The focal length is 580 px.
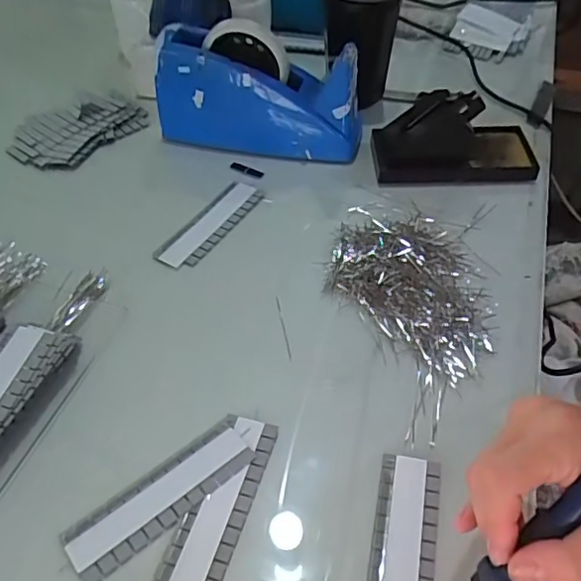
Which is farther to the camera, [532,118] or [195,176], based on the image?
[532,118]

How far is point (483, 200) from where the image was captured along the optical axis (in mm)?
574

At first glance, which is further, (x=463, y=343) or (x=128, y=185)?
(x=128, y=185)

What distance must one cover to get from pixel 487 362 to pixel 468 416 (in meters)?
0.052

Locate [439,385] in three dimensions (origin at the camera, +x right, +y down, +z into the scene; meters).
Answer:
(0.111, 0.071, 0.430)

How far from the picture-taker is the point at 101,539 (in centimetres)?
35.6

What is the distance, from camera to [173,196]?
0.575 metres

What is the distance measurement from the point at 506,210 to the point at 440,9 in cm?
45.7

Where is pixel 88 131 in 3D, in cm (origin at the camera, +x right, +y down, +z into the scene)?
(-22.1, -17.5, 63.3)

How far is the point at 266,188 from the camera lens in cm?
58.4

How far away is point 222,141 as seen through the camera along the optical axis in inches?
24.22

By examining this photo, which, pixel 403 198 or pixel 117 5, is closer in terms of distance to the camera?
pixel 403 198

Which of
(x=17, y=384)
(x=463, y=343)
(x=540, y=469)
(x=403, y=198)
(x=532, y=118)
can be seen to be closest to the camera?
(x=540, y=469)

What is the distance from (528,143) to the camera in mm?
644

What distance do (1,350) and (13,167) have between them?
0.263 metres

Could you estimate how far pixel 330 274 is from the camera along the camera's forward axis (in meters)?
0.503

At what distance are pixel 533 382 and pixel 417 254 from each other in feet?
0.480

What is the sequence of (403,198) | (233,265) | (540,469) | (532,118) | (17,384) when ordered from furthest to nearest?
(532,118) > (403,198) > (233,265) > (17,384) > (540,469)

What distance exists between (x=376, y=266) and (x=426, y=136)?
0.181 m

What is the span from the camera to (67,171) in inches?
23.13

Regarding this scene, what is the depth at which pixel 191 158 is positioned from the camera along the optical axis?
2.002 ft

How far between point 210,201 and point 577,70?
127.9cm

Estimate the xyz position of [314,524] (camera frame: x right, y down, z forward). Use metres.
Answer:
(0.016, 0.150, 0.369)
